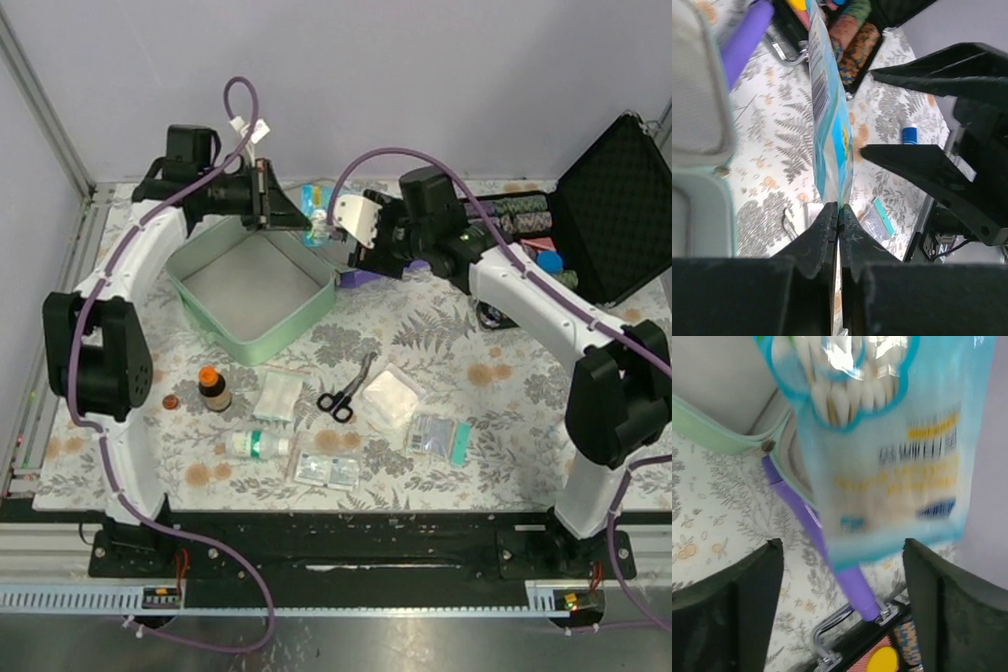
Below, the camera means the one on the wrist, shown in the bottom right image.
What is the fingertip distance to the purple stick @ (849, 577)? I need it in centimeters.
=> 20.9 cm
